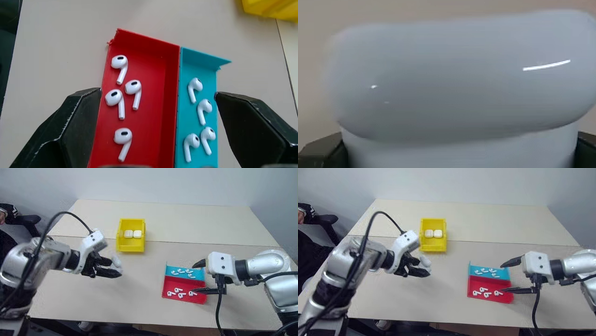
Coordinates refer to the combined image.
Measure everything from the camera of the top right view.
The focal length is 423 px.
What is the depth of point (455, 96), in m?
0.072
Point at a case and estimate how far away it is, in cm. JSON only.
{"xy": [464, 111], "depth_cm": 7.4}
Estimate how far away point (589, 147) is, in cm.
8.5
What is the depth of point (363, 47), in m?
0.073
